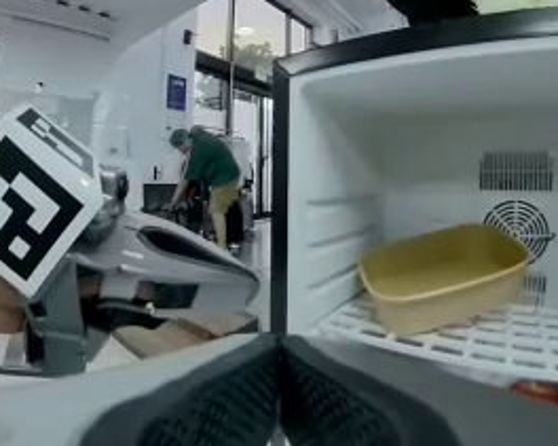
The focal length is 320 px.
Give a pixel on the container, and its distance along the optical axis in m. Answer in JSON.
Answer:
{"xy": [451, 269], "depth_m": 0.361}

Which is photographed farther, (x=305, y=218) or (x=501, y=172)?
(x=501, y=172)

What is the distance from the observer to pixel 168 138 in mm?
3786

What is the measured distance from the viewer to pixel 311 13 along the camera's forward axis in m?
5.415

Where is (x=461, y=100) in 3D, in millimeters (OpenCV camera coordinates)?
(184, -118, 277)

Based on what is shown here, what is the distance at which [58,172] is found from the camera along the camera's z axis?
12.9cm

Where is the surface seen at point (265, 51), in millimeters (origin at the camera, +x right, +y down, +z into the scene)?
(-247, -2995, 5091)

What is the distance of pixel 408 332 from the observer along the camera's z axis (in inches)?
11.49

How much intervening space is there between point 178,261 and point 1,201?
10.6cm

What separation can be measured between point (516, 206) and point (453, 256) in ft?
0.326

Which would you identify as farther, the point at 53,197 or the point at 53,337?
the point at 53,337

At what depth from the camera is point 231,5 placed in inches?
172.54

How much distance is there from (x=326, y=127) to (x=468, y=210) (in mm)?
220

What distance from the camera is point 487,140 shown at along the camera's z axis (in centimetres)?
34.5

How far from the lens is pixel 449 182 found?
1.250 ft

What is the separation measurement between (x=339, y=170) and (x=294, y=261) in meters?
0.110

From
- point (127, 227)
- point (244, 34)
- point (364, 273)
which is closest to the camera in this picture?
point (127, 227)

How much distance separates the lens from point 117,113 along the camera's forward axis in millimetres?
3089
